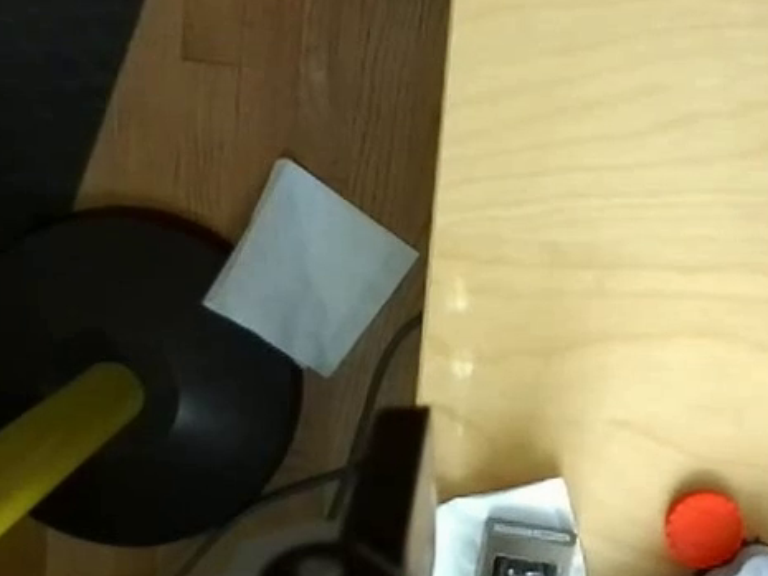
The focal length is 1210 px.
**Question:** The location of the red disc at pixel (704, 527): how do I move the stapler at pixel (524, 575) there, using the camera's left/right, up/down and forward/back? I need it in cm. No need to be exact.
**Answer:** Right: 7 cm; up: 2 cm; forward: 1 cm

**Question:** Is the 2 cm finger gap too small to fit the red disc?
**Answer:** Yes

